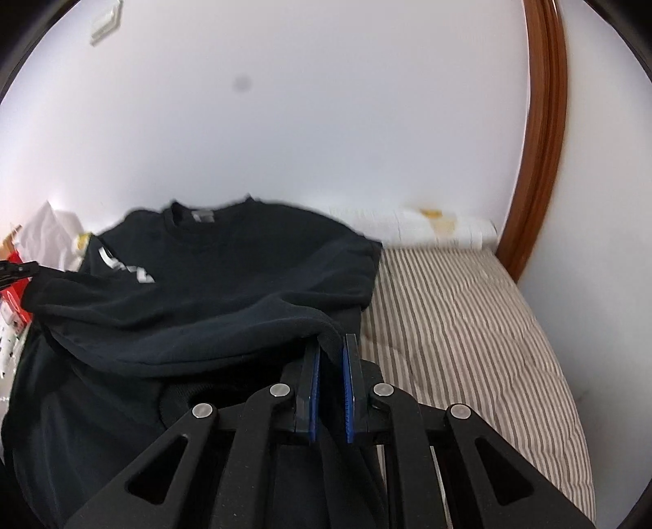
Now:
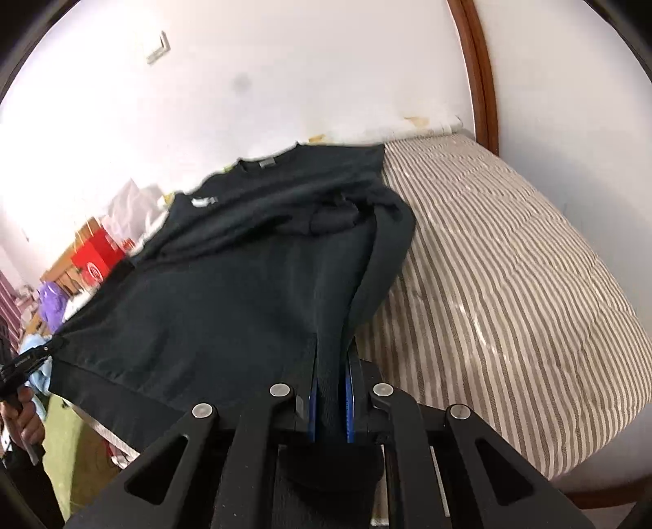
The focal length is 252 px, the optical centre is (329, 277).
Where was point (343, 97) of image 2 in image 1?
[338, 155]
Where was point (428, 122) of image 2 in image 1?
[454, 228]
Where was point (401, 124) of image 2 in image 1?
[414, 220]
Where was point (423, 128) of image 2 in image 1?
[444, 236]
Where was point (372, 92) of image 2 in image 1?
[384, 158]
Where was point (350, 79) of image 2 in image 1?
[358, 129]
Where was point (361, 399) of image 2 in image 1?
on the gripper
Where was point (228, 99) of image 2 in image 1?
[167, 120]
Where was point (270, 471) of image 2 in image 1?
on the gripper
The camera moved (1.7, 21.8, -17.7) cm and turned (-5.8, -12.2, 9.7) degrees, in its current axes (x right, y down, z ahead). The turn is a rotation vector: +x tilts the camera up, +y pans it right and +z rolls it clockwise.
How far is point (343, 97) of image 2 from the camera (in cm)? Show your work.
Same point in image 1: (338, 155)
Lens distortion: too large to triangulate
Estimated depth: about 50.2 cm
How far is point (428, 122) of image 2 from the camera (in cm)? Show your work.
Same point in image 1: (454, 228)
Lens distortion: too large to triangulate
Estimated depth: about 48.1 cm
